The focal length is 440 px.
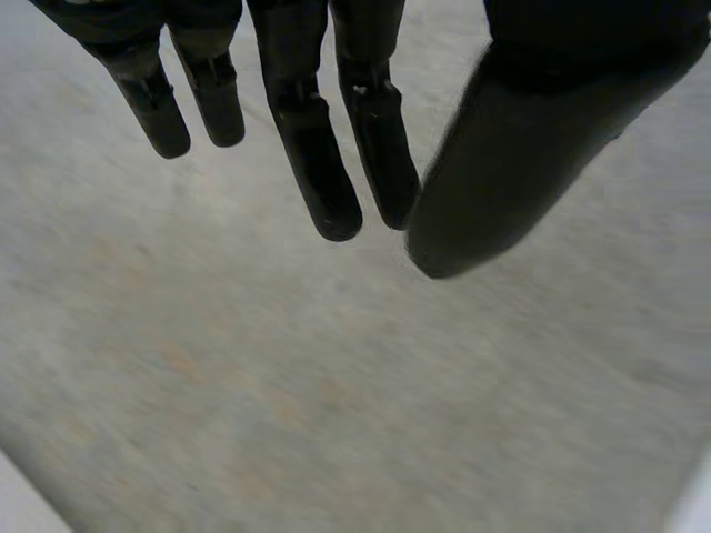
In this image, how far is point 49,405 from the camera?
1.835ft

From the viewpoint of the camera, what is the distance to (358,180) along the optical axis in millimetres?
648

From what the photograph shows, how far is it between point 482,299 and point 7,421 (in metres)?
0.639

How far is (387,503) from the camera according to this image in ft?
1.716

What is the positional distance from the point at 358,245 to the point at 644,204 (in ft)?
1.374

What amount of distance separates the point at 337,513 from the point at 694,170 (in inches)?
27.34

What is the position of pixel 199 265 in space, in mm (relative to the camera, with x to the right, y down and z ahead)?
(-219, -6, 608)

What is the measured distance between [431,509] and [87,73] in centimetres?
81.7

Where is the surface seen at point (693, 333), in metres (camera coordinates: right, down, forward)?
(0.447, 0.084, 0.573)

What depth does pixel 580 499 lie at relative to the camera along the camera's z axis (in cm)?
52.1

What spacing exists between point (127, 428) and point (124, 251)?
239 millimetres

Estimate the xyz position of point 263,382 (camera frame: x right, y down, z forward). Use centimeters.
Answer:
(-12.0, 14.6, 56.5)

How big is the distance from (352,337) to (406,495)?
8.01 inches

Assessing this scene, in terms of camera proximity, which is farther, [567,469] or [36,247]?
[36,247]

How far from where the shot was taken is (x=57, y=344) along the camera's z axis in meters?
0.580

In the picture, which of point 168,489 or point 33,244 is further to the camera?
point 33,244

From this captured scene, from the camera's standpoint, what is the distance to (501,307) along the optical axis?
58.7 cm

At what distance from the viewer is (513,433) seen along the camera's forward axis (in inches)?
21.36

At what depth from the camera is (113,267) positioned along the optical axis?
0.608 m

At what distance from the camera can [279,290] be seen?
0.598 m

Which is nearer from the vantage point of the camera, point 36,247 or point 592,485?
point 592,485
